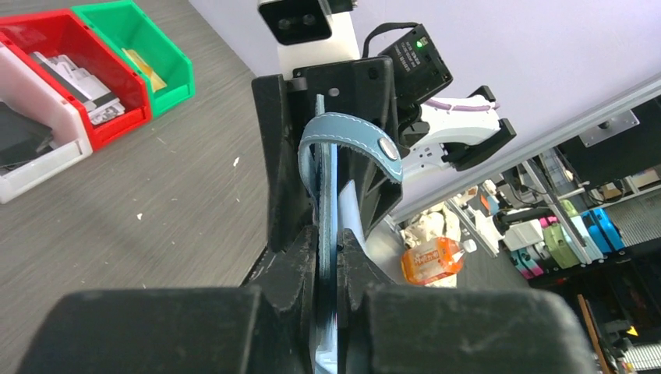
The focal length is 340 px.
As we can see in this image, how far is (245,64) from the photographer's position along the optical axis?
34.49 inches

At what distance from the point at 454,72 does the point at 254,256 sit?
603mm

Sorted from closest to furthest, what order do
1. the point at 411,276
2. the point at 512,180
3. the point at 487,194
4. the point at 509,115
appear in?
the point at 509,115
the point at 411,276
the point at 512,180
the point at 487,194

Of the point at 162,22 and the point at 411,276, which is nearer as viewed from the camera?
the point at 162,22

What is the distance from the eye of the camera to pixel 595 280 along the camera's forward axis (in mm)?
4393

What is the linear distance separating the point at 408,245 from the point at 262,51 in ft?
2.221

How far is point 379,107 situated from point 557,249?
550.0 cm

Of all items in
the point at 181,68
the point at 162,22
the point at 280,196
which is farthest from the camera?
the point at 162,22

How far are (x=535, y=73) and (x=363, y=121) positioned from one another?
2.591ft

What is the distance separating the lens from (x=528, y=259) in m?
4.748

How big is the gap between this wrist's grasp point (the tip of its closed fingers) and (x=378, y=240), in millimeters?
804

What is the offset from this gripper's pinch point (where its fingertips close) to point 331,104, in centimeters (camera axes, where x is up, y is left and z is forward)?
(7.5, -0.3, 7.8)

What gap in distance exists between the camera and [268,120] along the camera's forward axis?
22.9 centimetres

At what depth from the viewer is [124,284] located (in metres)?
0.445

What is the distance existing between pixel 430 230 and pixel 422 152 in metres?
0.488

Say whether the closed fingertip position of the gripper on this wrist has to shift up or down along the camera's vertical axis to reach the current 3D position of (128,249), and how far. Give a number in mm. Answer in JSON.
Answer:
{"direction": "down", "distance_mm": 67}

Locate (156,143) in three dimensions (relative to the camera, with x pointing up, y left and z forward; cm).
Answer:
(7.8, 30.0, 57.8)

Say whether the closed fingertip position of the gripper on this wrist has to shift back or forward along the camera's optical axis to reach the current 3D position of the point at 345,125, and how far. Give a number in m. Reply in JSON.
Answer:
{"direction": "back", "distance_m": 0.031}

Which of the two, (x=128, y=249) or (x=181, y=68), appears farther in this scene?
(x=181, y=68)

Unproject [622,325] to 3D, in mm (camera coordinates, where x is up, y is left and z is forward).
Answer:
(-1193, -2560, 2922)

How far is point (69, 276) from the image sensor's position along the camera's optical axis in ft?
1.336

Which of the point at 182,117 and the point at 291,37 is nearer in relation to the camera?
the point at 291,37

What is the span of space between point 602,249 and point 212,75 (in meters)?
5.499

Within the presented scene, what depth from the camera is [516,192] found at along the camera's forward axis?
101.7cm

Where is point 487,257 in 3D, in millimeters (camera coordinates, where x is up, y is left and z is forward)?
(-864, -1988, 4238)

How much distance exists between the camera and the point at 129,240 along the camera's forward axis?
0.474 meters

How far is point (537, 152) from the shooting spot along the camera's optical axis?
80.3 cm
